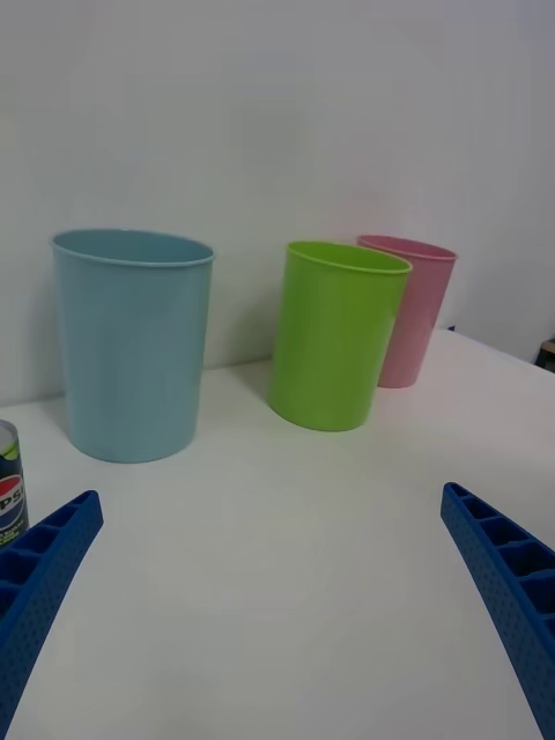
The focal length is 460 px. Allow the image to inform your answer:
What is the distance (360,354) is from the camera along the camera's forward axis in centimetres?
56.9

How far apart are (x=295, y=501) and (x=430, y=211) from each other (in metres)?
0.629

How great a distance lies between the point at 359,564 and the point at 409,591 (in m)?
0.046

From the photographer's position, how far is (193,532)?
0.413m

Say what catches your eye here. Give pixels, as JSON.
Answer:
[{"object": "can", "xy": [10, 486]}]

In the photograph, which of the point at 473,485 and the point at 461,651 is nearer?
the point at 461,651

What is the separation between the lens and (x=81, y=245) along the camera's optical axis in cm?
48.9

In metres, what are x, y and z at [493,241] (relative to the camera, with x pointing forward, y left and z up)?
(0.994, -0.478, 0.289)

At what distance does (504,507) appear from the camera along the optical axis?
495 mm

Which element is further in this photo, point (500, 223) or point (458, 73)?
point (500, 223)

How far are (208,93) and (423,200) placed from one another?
449 mm

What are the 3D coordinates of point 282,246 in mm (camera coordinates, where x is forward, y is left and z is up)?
(695, -11, 192)

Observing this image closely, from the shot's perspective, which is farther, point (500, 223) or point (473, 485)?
point (500, 223)

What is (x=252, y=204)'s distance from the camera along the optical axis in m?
0.631

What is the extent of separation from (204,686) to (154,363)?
0.274 meters

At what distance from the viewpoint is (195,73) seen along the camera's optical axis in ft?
1.682

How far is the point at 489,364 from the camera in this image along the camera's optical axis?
3.000 feet

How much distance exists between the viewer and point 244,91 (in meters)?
0.553
